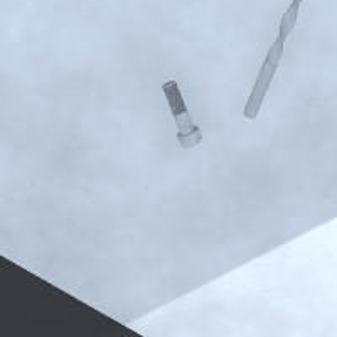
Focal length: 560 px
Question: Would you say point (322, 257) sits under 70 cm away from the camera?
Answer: Yes.

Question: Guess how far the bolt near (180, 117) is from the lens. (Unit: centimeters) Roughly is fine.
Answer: The camera is 29 cm from the bolt near (180, 117).

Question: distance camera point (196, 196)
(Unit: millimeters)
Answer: Roughly 322 mm.

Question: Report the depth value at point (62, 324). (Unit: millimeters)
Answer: It's roughly 363 mm from the lens.

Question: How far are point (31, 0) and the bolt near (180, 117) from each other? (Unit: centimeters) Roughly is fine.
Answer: Looks like 9 cm.

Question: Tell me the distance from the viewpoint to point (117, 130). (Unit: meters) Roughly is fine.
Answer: Approximately 0.31 m.

